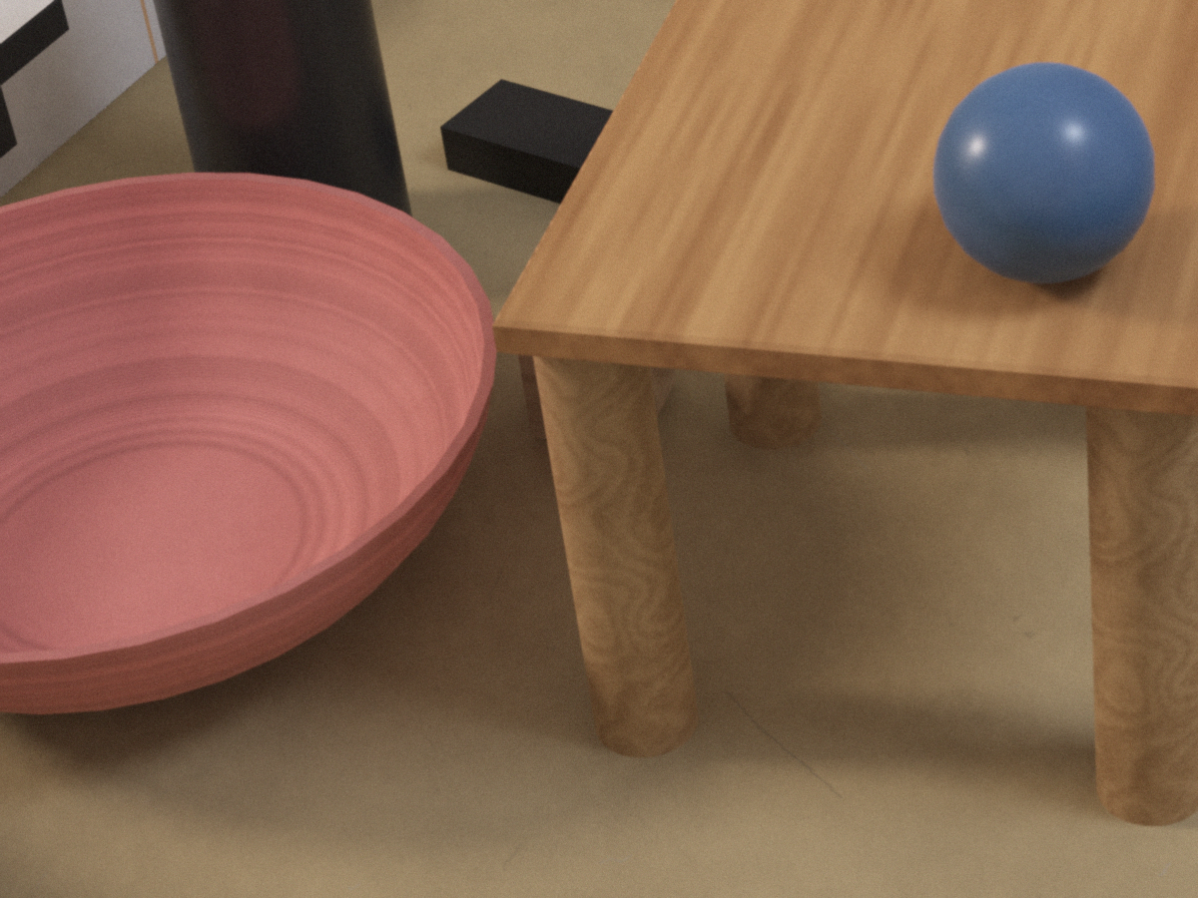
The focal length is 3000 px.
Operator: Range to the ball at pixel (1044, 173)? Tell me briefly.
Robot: 52.2 cm from the camera.
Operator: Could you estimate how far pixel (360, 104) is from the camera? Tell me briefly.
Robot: About 74.9 cm from the camera.
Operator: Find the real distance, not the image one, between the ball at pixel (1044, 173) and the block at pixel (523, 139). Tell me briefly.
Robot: Approximately 29.7 cm.
